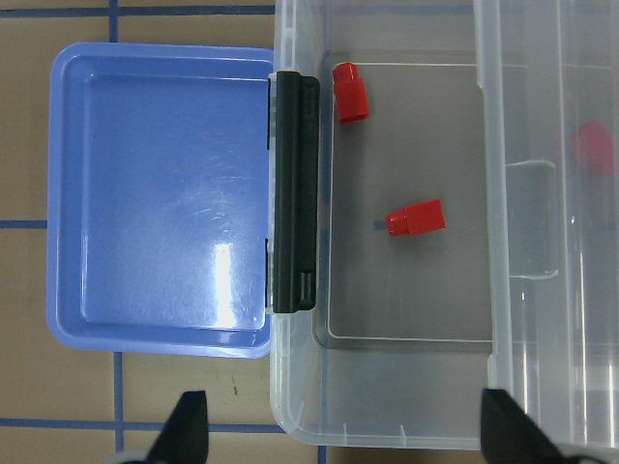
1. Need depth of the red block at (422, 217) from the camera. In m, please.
I'd estimate 0.465 m.
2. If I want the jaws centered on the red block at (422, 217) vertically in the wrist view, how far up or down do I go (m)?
Go 0.041 m up.
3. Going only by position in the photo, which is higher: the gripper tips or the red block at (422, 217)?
In the photo, the red block at (422, 217) appears higher than the gripper tips.
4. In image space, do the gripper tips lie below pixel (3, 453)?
No.
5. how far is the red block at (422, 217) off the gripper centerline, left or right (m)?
Just about 0.102 m right.
